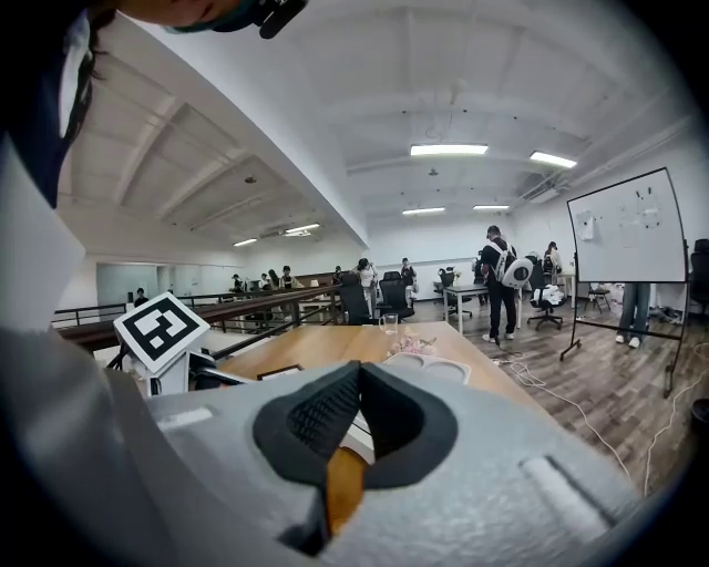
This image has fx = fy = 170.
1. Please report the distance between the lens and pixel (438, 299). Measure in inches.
209.3 in
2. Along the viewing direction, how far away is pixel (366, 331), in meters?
0.957 m
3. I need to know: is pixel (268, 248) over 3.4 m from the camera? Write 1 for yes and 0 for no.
1
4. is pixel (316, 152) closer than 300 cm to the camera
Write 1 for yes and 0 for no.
1
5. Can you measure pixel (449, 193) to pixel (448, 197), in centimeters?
26.2 cm
